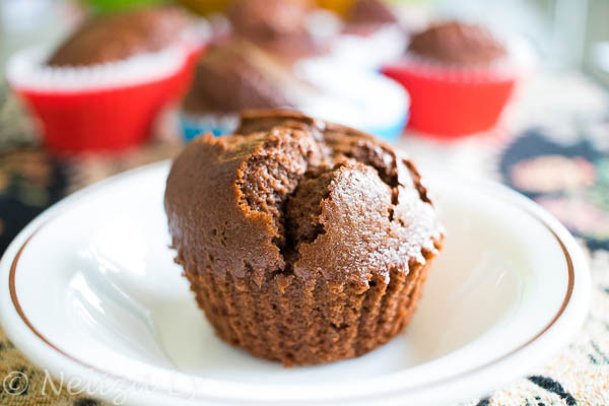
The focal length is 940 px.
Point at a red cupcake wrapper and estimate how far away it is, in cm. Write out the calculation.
Location: (103, 103)
Endpoints: (36, 115), (188, 84)
Size in the image = √((188 - 36)² + (115 - 84)²) = 155 px
Actual size ≈ 5.7 cm
Distance = focal length × actual size / size in the image = 940 × 5.7 / 155 = 34.6 cm
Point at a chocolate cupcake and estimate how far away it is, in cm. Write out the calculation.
Location: (300, 237)
Endpoints: (171, 174), (420, 293)
Size in the image = √((420 - 171)² + (293 - 174)²) = 276 px
Actual size ≈ 6.6 cm
Distance = focal length × actual size / size in the image = 940 × 6.6 / 276 = 22.5 cm
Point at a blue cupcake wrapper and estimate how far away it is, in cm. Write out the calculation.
Location: (228, 128)
Endpoints: (180, 126), (403, 128)
Size in the image = √((403 - 180)² + (128 - 126)²) = 223 px
Actual size ≈ 7.7 cm
Distance = focal length × actual size / size in the image = 940 × 7.7 / 223 = 32.5 cm
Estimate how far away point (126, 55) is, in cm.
35.5
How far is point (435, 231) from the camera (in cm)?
22.9
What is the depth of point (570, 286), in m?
0.212
